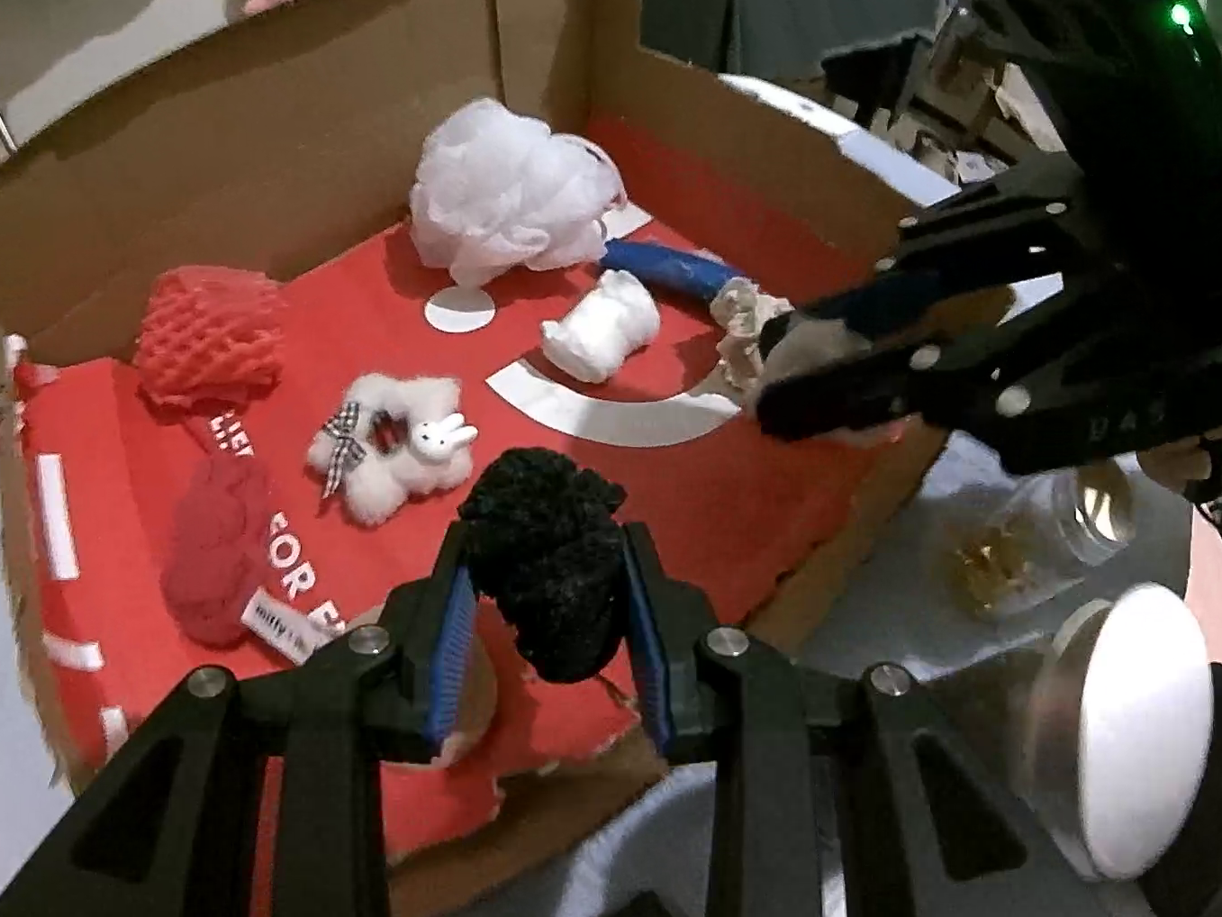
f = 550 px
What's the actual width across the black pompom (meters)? 0.029 m
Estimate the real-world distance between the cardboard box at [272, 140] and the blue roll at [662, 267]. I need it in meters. 0.185 m
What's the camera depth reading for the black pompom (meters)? 0.099 m
